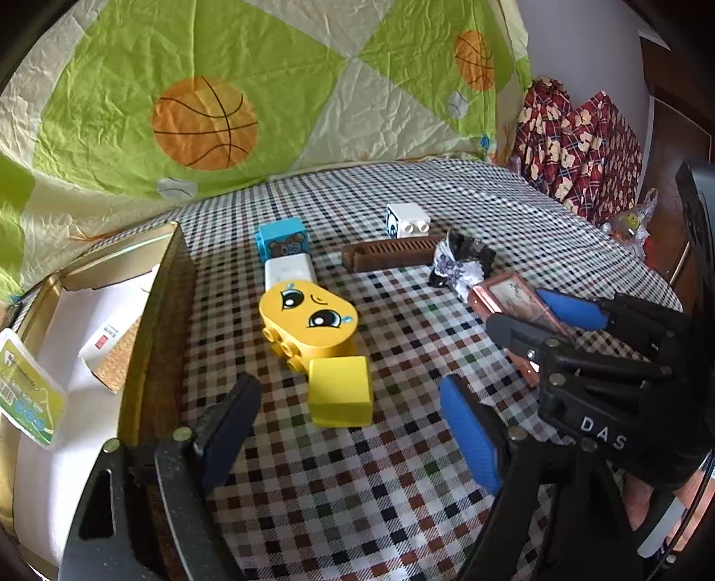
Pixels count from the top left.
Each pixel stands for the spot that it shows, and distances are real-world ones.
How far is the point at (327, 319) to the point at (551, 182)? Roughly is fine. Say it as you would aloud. eight hundred twelve millimetres
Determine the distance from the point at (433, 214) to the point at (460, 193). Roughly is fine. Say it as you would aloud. one hundred thirteen millimetres
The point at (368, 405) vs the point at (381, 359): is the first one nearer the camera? yes
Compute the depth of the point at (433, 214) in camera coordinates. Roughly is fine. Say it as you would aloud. three hundred nine millimetres
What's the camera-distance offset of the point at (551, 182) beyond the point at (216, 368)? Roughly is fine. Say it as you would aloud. four hundred ten millimetres
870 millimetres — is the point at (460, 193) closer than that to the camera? yes
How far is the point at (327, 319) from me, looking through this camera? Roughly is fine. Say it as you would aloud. one hundred forty-three millimetres
